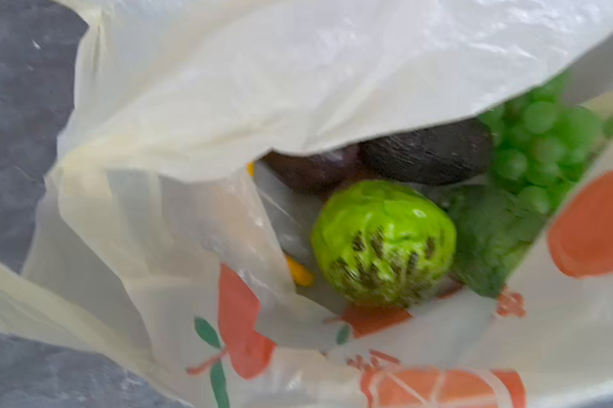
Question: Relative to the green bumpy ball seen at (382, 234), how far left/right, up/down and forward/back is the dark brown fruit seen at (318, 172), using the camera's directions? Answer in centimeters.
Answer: 2.7 to the left; 3.3 up; 4.9 forward

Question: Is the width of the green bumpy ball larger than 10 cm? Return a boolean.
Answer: False

